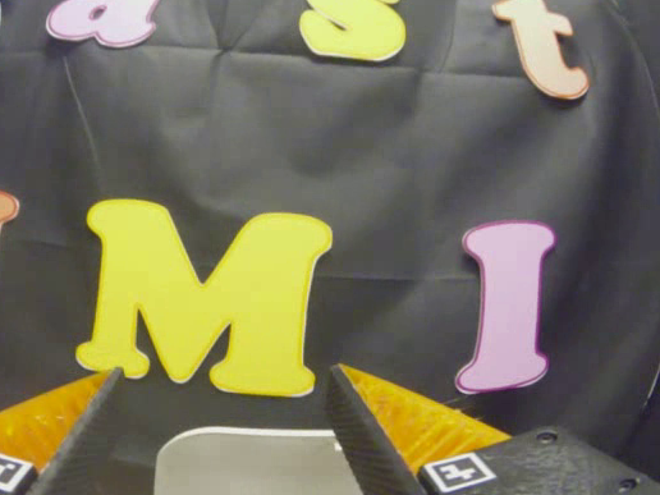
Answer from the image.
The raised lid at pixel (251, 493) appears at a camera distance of 20.6 cm.
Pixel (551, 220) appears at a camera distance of 60.3 cm.
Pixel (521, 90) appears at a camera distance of 62.9 cm.
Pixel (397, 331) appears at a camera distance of 57.7 cm.
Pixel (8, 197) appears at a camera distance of 49.6 cm.
